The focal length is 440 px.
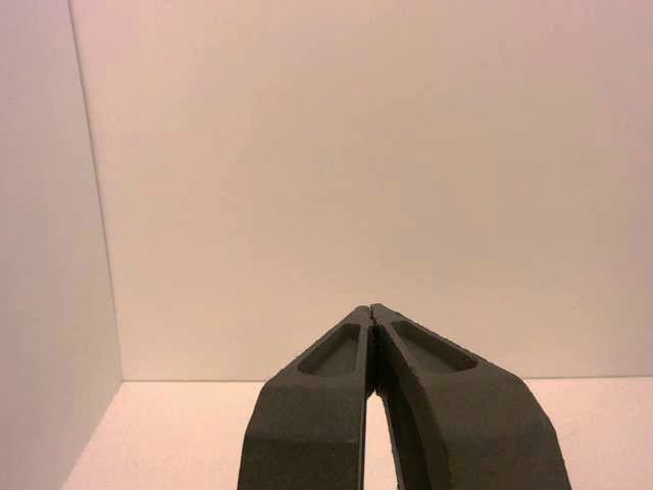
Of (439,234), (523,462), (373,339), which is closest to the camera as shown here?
(523,462)

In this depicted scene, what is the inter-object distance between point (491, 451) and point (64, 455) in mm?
602

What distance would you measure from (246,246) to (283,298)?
92 mm

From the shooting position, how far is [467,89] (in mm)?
527

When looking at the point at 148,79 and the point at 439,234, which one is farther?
the point at 439,234

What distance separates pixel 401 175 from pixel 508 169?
0.140 m

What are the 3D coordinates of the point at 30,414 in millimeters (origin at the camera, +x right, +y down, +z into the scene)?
(-304, 175, 459)

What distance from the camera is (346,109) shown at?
1.753 ft

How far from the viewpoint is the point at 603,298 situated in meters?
0.639

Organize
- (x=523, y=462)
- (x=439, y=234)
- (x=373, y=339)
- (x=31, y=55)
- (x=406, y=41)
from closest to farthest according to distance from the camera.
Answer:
(x=523, y=462) < (x=373, y=339) < (x=31, y=55) < (x=406, y=41) < (x=439, y=234)

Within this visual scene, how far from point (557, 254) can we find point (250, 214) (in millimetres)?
429

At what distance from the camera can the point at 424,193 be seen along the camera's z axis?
574mm

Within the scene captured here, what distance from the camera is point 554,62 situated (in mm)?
517

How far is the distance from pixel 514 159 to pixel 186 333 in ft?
1.684

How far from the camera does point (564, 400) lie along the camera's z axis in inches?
25.78

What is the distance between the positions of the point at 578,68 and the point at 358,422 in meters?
0.589

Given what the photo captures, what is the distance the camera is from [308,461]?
2.72 inches

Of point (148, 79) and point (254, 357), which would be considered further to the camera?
point (254, 357)

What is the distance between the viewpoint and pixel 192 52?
1.679 ft

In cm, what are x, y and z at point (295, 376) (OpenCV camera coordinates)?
(-0.6, 2.6, 8.8)

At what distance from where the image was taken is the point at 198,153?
553 millimetres

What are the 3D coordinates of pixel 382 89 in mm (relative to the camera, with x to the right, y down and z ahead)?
(67, -186, 526)

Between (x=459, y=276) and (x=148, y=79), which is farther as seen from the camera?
(x=459, y=276)
